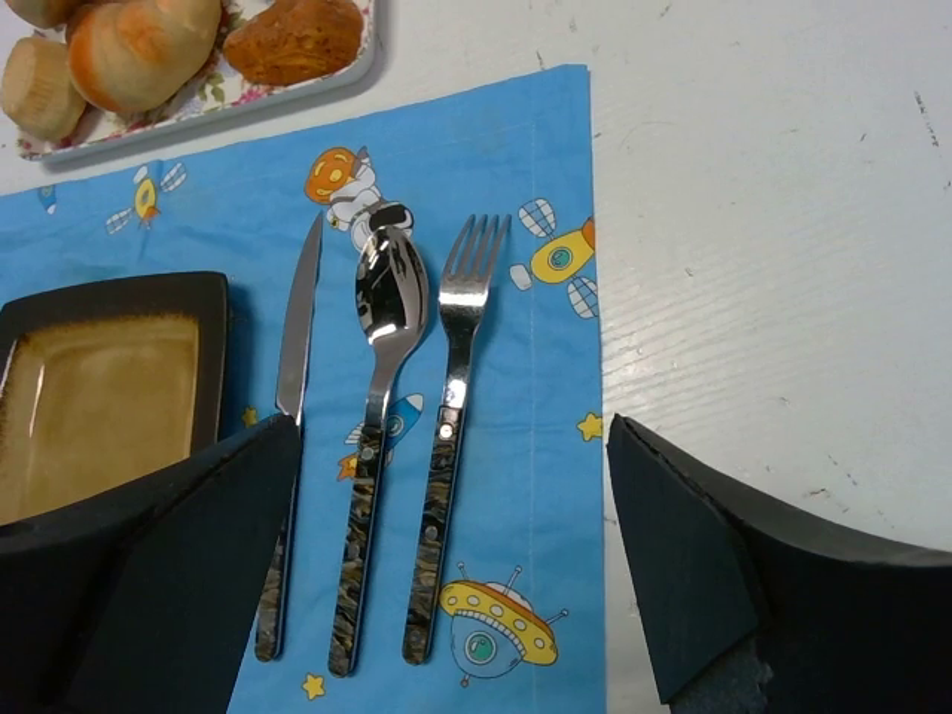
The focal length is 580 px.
Operator: left or right to line up w/ the blue placemat at column 503, row 148?
A) right
B) left
Robot: A) right
Operator: Which way, and how far, should the hand shift sideways to be centered on the dark square plate at column 110, row 363?
A) 0.219 meters left
B) 0.219 meters right
Robot: A) 0.219 meters left
Operator: what is distance of the pale bread roll at column 137, row 51 to the camera
A) 0.133 meters
B) 0.352 meters
C) 0.216 meters
Robot: B) 0.352 meters
